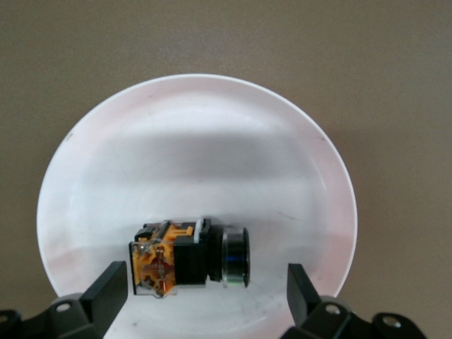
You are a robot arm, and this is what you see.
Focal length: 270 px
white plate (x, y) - [197, 141]
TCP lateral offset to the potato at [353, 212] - Not in this picture.
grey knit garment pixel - Not in view.
